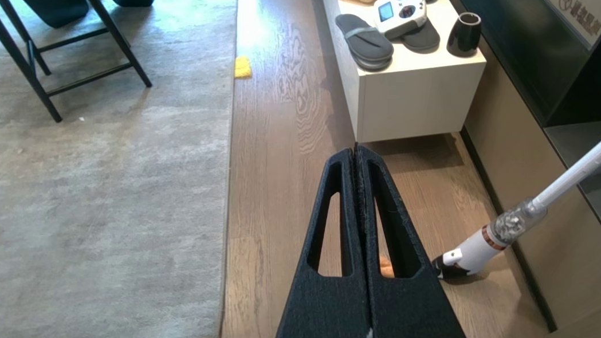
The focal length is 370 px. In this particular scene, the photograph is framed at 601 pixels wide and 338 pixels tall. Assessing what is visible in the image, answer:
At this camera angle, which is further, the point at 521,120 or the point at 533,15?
the point at 521,120

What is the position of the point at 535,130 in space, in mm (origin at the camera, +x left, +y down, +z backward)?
(-638, -104, -957)

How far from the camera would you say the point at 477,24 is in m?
1.028

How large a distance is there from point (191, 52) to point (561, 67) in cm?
158.2

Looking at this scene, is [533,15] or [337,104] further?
[337,104]

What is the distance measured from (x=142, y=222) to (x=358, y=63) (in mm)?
884

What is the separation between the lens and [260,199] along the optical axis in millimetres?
1300

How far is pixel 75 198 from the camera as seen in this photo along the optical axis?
1.362 metres

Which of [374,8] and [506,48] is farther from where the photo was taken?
[374,8]

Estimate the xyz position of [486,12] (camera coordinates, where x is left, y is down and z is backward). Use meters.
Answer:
(-0.585, -0.496, -1.126)

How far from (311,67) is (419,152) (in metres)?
0.669

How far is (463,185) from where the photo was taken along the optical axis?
1272 millimetres

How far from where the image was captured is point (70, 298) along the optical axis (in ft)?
3.734

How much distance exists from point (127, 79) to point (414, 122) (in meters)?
1.332

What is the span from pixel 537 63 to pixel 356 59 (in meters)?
0.485

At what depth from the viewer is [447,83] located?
111.6cm

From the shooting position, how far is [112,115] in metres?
1.615

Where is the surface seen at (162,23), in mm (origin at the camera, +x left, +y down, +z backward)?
(745, -790, -2036)

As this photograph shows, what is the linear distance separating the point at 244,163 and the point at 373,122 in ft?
1.669

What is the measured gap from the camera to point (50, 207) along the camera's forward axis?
1.347m

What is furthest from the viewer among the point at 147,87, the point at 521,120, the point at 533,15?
the point at 147,87

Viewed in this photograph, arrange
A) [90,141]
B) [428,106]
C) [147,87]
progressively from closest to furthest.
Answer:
[428,106] < [90,141] < [147,87]

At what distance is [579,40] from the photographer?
0.789 m
